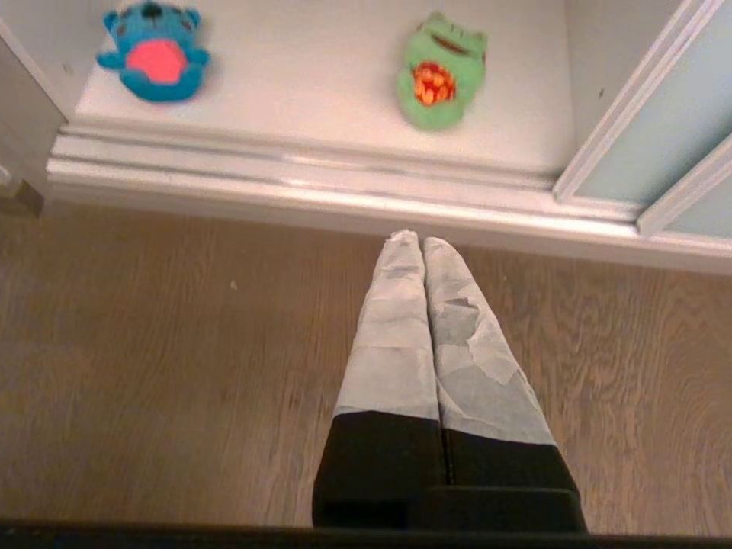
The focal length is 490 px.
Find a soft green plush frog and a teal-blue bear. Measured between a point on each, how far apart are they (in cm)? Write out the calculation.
Soft green plush frog: pixel (444, 71), depth ≈ 72.5 cm
Teal-blue bear: pixel (159, 59), depth ≈ 70.6 cm
Difference in the image plane ≈ 41.4 cm
Depth difference = 72.5 - 70.6 = 1.9 cm
Total distance = sqrt(difference in the image plane^2 + depth difference^2) = sqrt(41.4^2 + 1.9^2) = 41.4 cm
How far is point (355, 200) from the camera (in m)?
0.729
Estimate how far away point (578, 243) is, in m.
0.763
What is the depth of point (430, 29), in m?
0.738
